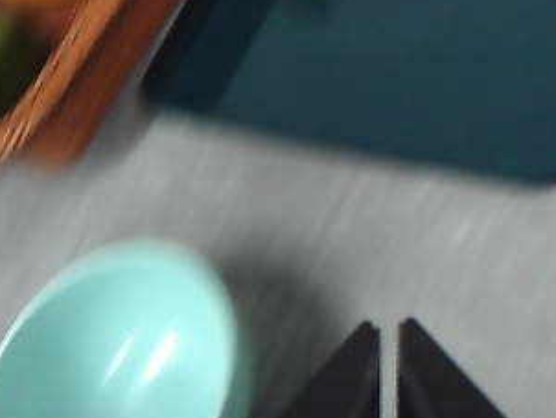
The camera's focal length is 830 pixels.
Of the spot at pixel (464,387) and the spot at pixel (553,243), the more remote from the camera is the spot at pixel (553,243).
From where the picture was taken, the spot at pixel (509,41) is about 399 millimeters away.
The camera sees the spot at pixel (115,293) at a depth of 395 millimeters.
